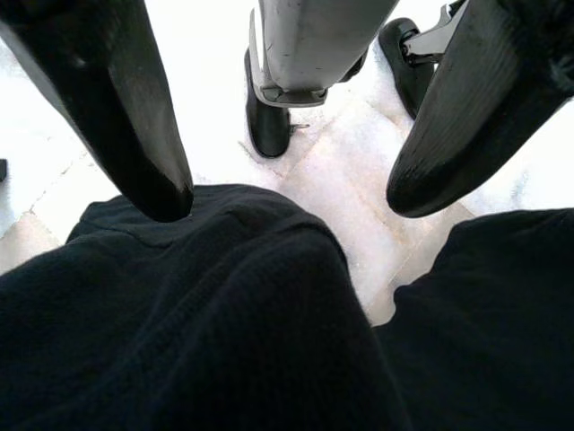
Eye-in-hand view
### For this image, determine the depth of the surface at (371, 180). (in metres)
0.635m.

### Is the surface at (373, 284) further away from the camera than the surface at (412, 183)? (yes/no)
Yes.

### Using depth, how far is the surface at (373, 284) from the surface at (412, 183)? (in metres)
0.574m.

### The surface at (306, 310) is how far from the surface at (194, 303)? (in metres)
0.023m.

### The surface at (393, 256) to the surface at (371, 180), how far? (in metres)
0.141m.

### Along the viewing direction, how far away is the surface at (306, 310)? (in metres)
0.073m.

